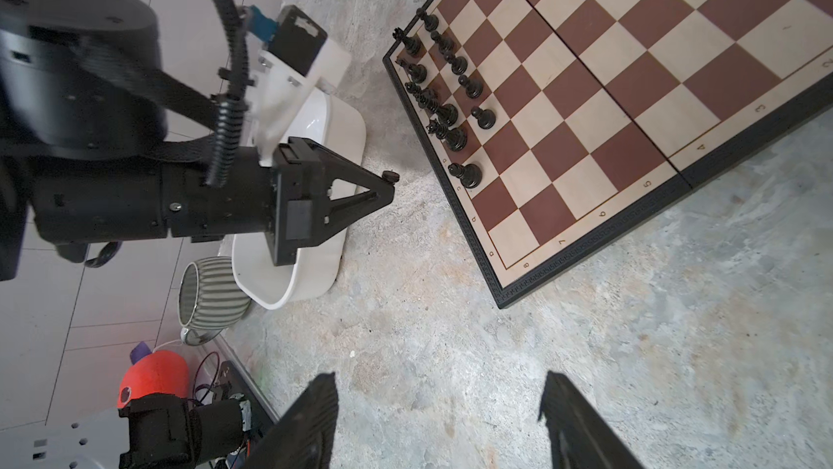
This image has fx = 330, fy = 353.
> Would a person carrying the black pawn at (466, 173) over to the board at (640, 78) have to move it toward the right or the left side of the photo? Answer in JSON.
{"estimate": "right"}
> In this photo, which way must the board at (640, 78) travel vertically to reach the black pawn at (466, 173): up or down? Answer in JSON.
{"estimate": "down"}
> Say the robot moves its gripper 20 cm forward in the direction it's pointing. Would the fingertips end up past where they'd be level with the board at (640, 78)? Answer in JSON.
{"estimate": true}
